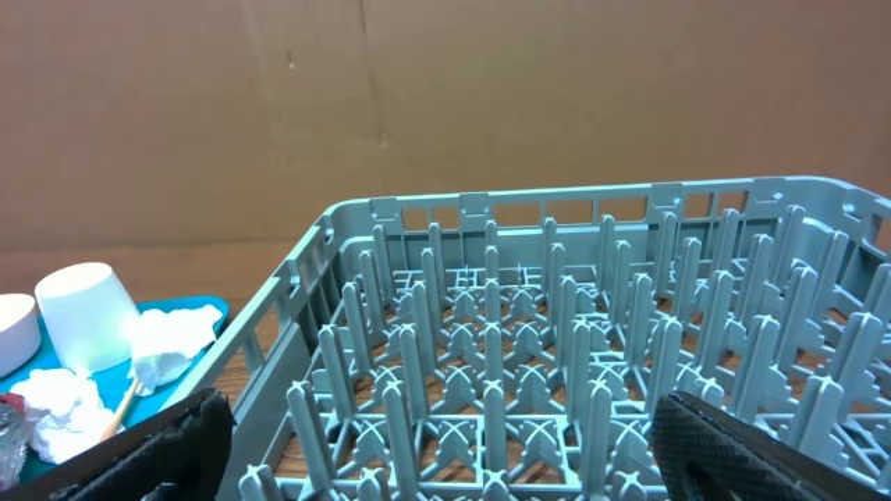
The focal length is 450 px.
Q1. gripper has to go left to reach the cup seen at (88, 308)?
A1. yep

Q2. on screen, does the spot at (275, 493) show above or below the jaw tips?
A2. below

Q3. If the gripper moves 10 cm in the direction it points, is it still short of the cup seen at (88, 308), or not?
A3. yep

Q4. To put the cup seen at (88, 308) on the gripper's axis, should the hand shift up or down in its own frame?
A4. down

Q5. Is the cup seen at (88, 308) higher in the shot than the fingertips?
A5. yep

